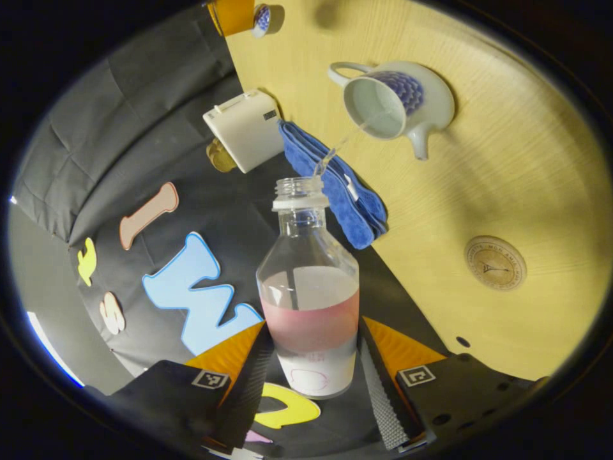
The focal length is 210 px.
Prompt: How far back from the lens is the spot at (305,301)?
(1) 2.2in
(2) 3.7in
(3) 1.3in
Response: 2

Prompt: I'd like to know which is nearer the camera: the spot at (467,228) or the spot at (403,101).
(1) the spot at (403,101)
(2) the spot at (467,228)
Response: 1

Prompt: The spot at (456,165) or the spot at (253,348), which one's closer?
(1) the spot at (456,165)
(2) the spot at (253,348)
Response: 2

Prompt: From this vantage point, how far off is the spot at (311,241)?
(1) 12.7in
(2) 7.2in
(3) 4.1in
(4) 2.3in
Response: 3

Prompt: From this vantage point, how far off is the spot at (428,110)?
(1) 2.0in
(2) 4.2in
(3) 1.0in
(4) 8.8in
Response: 2

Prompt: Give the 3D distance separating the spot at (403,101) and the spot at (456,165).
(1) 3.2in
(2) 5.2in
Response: 2

